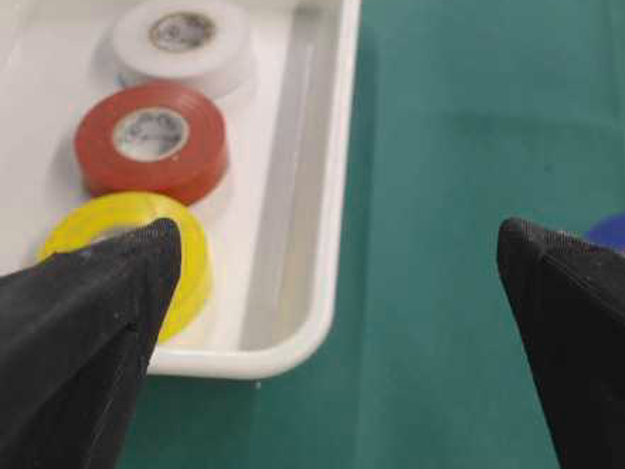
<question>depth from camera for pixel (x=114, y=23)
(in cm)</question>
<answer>52.5 cm.</answer>
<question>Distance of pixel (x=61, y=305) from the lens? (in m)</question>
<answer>0.112 m.</answer>
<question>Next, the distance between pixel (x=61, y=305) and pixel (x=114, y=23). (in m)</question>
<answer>0.442 m.</answer>
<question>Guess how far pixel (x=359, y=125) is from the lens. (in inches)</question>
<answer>18.7 in.</answer>
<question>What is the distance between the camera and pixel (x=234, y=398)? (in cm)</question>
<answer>37.8 cm.</answer>
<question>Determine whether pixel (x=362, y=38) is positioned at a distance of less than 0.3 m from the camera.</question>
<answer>Nope.</answer>
